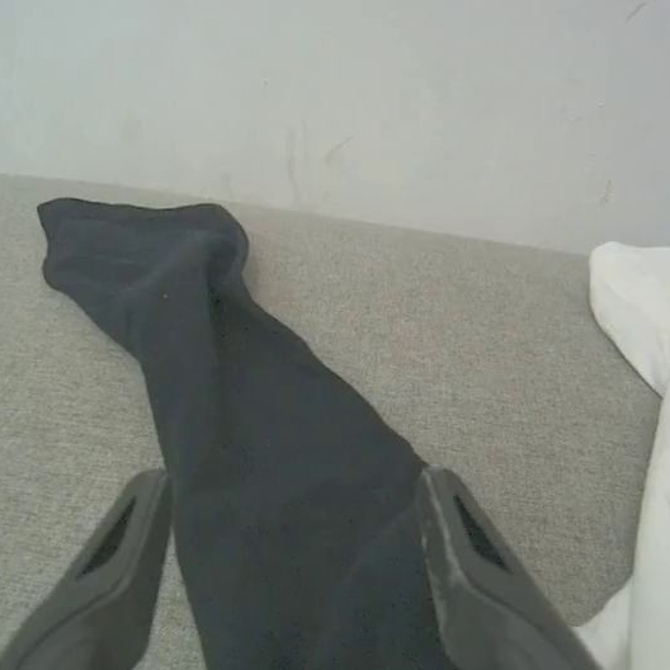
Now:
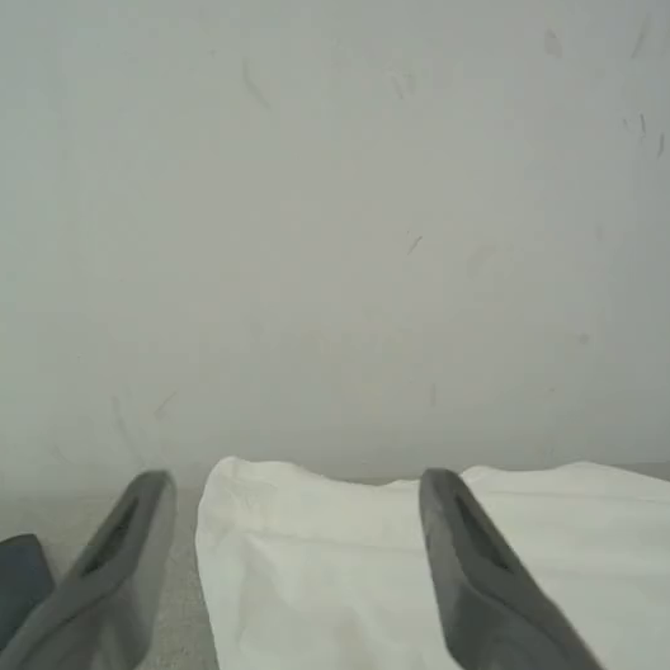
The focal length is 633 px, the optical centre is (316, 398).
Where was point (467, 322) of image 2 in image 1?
[664, 114]
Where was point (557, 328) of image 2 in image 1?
out of view
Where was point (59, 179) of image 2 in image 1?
out of view
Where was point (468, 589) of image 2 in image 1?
on the gripper
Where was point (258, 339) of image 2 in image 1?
[441, 93]
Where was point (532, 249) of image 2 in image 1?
out of view
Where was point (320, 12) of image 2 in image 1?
out of view
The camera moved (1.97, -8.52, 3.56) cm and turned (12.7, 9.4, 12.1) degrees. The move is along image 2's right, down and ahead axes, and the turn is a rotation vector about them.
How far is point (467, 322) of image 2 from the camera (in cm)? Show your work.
Same point in image 1: (664, 114)
Lens distortion: too large to triangulate
Depth by eye ≈ 51.5 cm
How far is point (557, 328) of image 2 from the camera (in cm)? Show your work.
Same point in image 1: out of view, so can't triangulate
Depth by eye ≈ 52.5 cm
